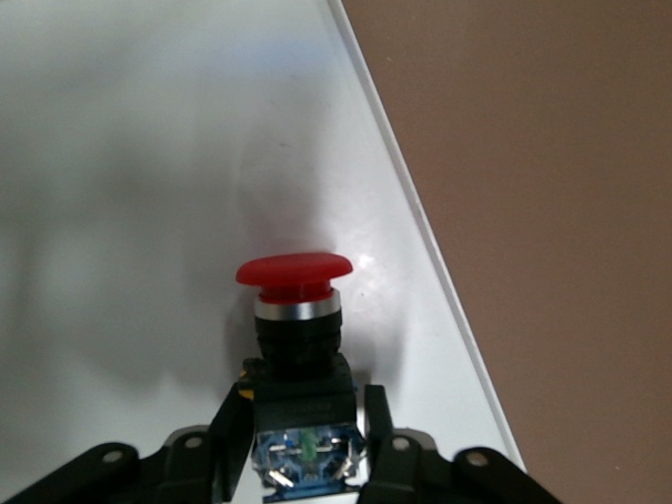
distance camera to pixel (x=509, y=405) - 17.7 centimeters
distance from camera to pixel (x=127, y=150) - 15.4 centimeters
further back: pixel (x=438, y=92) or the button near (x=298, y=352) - Pixel (x=438, y=92)
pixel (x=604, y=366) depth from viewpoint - 18.2 centimeters
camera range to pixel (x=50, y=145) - 15.2 centimeters
